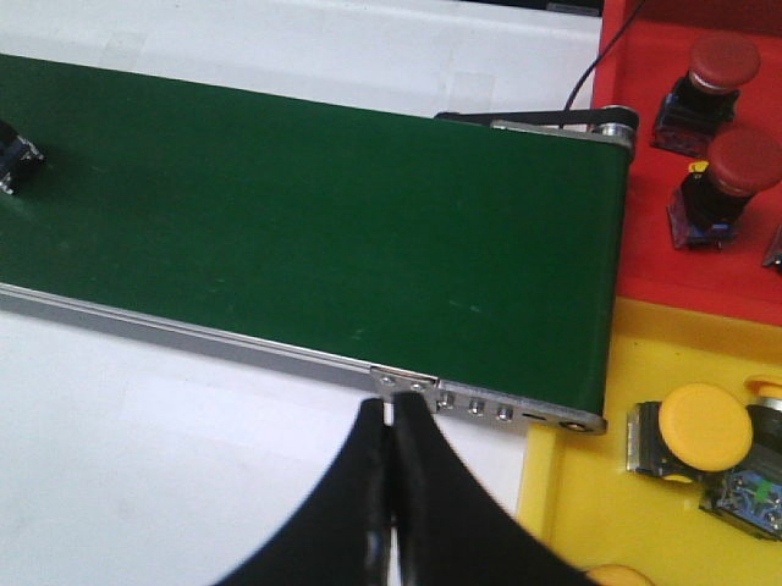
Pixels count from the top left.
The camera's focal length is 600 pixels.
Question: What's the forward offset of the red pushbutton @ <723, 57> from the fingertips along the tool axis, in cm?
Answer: approximately 25cm

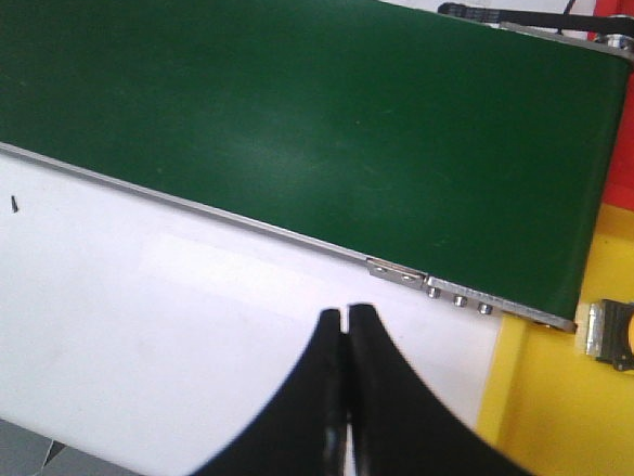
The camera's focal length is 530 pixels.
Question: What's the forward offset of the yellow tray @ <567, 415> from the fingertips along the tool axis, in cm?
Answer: approximately 16cm

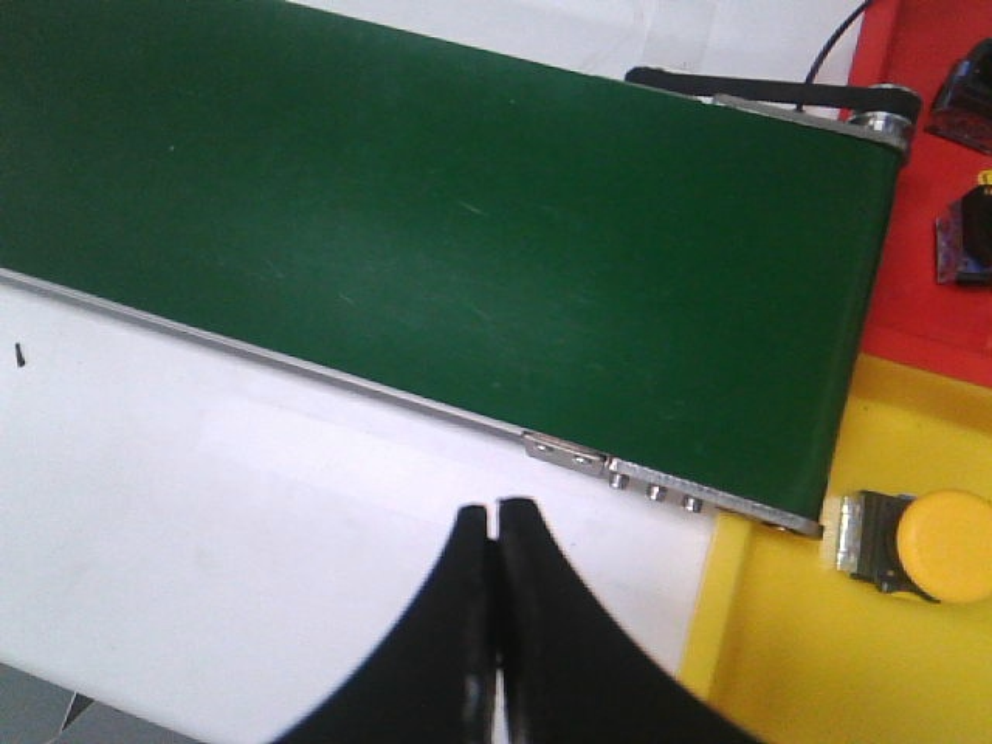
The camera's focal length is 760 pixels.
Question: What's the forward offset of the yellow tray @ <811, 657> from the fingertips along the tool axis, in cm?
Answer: approximately 16cm

